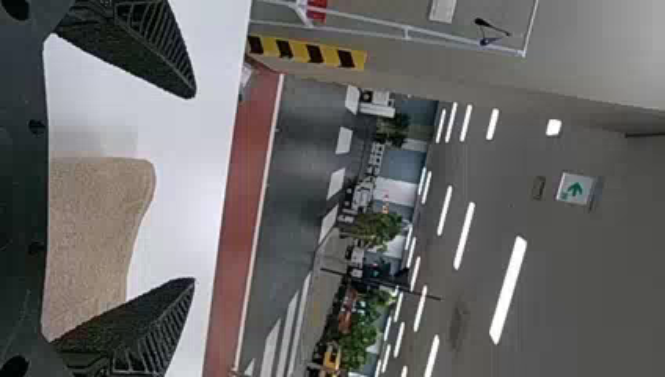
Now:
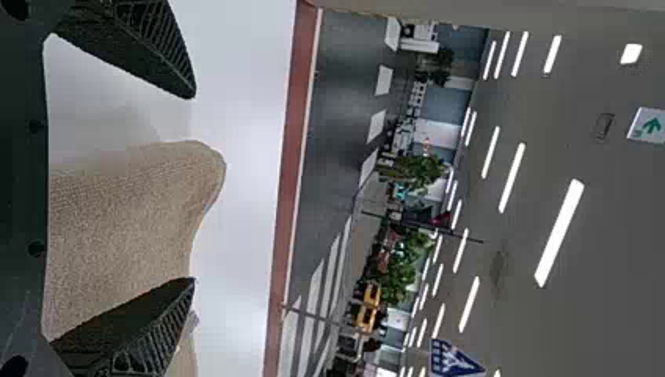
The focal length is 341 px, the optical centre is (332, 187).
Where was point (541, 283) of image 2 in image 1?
[496, 340]
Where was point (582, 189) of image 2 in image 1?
[525, 245]
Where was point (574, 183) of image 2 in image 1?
[518, 239]
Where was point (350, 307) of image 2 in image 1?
[308, 372]
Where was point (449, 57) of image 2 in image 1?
[405, 121]
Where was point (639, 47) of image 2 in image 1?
[559, 123]
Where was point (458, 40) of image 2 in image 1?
[413, 107]
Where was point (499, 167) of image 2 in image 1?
[453, 224]
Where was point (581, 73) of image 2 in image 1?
[517, 140]
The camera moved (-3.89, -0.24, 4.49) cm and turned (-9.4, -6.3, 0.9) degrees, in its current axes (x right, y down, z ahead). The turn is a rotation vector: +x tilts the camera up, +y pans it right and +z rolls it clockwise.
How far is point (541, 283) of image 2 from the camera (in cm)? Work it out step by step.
In image 1: (496, 340)
Lens distortion: small
Without the rotation = (496, 340) rotated by (9.4, 6.3, -0.9) degrees = (536, 281)
Disparity in x = 536 - 541 = -5 px, too small to triangulate
Depth by eye ≈ 378.8 cm
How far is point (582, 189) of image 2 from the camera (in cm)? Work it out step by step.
In image 1: (525, 245)
Lens distortion: small
Without the rotation = (525, 245) rotated by (9.4, 6.3, -0.9) degrees = (575, 187)
Disparity in x = 575 - 582 = -7 px, too small to triangulate
Depth by eye ≈ 340.7 cm
